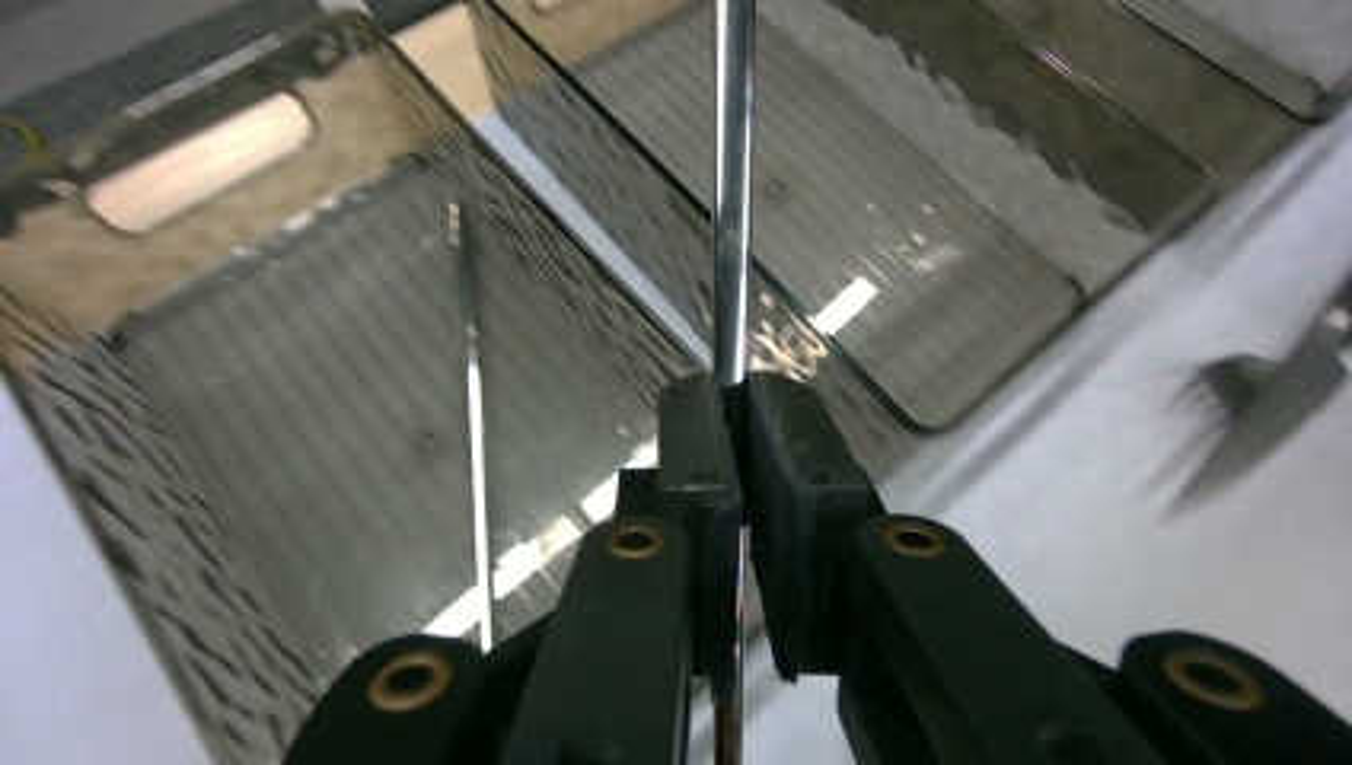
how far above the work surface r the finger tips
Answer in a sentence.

I'd estimate 153 mm.

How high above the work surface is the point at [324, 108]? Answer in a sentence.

Its height is 44 mm.

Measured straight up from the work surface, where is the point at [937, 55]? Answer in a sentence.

Its height is 48 mm.

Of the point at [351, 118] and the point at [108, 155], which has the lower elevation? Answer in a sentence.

The point at [351, 118] is lower.

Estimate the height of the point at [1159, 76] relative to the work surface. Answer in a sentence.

Its height is 63 mm.

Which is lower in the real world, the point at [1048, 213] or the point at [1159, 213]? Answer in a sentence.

It's the point at [1048, 213].

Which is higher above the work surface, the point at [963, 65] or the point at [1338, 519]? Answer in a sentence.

It's the point at [963, 65].

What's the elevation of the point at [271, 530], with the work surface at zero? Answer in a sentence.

Its height is 0 mm.

